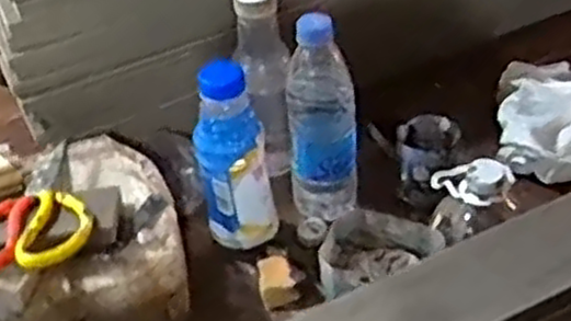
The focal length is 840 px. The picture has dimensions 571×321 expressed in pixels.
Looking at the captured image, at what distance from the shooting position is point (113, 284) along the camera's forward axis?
0.68 meters

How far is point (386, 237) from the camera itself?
0.76m

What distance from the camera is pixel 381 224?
0.75m

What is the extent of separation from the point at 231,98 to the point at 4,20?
243mm

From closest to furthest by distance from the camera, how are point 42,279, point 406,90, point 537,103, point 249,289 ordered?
point 42,279 → point 249,289 → point 537,103 → point 406,90

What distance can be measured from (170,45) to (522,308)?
0.47m

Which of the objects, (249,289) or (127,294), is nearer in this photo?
(127,294)

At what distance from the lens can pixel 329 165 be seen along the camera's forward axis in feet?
2.60

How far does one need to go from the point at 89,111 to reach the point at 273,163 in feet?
0.70

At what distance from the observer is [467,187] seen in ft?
2.33

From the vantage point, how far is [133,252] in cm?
68.5

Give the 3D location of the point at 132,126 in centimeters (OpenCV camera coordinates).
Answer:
(-16.9, -3.8, 92.4)

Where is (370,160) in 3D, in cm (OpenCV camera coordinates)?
(9.3, 0.0, 92.4)

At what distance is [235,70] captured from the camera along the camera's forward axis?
0.72 m

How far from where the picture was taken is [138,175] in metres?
0.77

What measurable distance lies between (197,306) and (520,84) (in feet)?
1.35

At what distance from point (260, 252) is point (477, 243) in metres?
0.34

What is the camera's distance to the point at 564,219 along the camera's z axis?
52.2 cm

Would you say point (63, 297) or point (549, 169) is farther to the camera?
point (549, 169)

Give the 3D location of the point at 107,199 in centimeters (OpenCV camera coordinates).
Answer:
(-15.4, 3.4, 72.1)

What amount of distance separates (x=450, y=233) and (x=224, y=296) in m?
0.22

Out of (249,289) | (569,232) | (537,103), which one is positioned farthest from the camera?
(537,103)

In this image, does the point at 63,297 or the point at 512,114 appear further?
the point at 512,114
